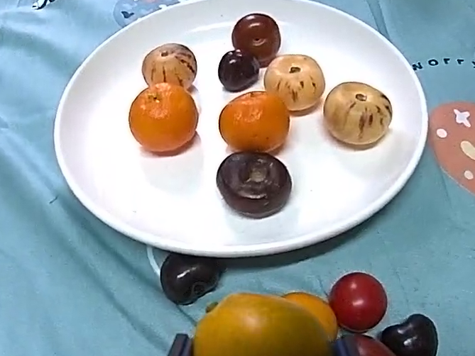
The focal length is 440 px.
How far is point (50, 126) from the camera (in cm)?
31.2
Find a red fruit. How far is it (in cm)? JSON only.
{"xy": [358, 300], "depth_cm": 21.8}
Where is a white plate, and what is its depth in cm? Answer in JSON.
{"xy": [165, 201], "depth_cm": 26.8}
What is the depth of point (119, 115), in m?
0.30
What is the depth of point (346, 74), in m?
0.32
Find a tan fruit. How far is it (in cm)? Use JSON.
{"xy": [358, 111], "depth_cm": 26.2}
